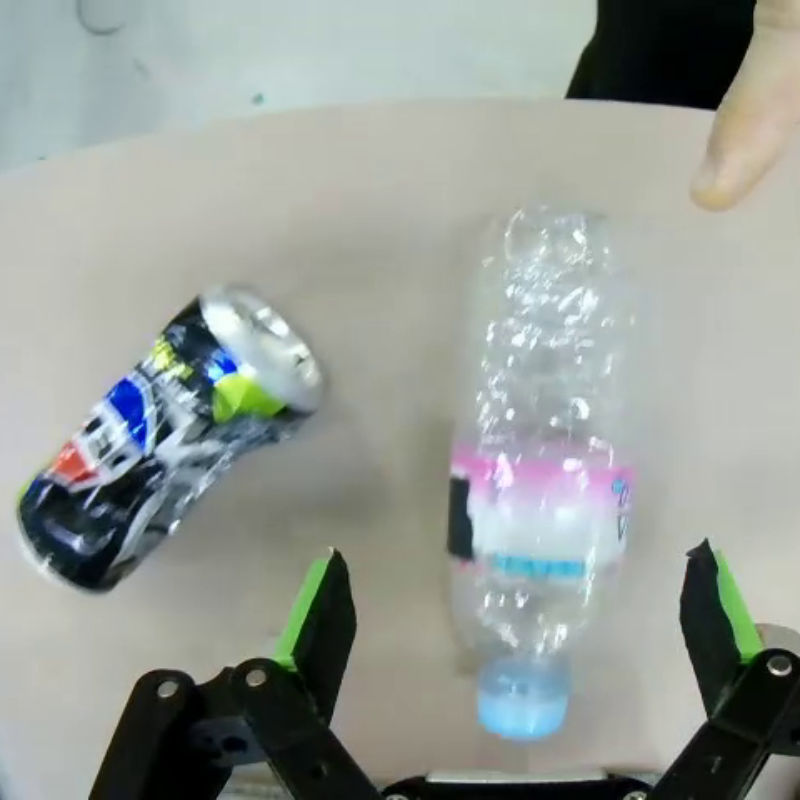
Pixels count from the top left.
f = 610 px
Does moving the blue cap at 525,692 to the image centre require increasing its x-coordinate?
=> no
Which of the bottle at 539,484 or the blue cap at 525,692 could be photographed in full against the smaller backdrop?
=> the blue cap
After a quarter turn clockwise of the image, which of the bottle at 539,484 or the blue cap at 525,692 lies closer to the left edge?
=> the blue cap
Answer false or true: the blue cap at 525,692 would be the longer one if set beside the bottle at 539,484.
=> false
